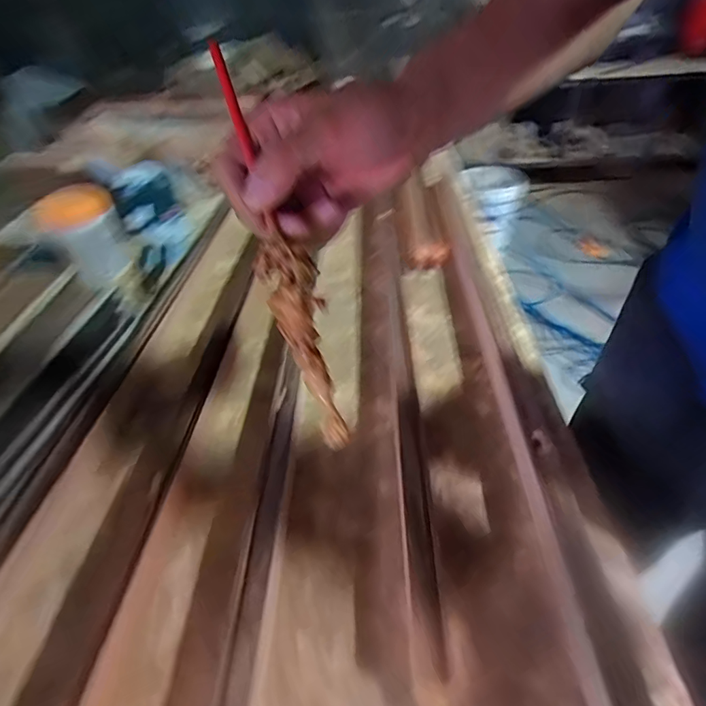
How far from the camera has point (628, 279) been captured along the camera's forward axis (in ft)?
6.79

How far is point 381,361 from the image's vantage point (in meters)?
0.69

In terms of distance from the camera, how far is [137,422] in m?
0.62

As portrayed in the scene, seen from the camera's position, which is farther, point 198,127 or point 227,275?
point 198,127

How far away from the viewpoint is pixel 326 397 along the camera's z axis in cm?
28.3

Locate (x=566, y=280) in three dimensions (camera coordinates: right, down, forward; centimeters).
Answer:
(97.9, -33.3, 216.9)

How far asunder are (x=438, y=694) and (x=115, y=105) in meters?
1.78

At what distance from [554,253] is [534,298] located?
1.414 feet

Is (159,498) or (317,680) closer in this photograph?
(317,680)

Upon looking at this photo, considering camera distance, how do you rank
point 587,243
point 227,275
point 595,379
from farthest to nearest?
1. point 587,243
2. point 227,275
3. point 595,379

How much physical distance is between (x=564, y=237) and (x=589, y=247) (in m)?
0.13

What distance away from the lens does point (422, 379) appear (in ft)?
2.15

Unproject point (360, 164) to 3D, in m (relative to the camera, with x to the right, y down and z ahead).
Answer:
(0.004, -0.117, 0.294)

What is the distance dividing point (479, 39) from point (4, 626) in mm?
628

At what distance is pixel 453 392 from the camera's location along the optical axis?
63.8 cm

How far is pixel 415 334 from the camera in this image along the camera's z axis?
2.394ft

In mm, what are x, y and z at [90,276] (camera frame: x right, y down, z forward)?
(-492, -143, 884)

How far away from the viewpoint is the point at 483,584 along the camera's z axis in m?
0.45

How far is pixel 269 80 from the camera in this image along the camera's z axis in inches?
88.22

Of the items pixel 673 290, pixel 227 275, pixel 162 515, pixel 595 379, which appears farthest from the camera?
pixel 227 275

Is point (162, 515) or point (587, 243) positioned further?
point (587, 243)

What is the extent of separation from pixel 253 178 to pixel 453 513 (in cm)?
38.9

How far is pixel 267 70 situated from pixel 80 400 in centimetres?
212.8
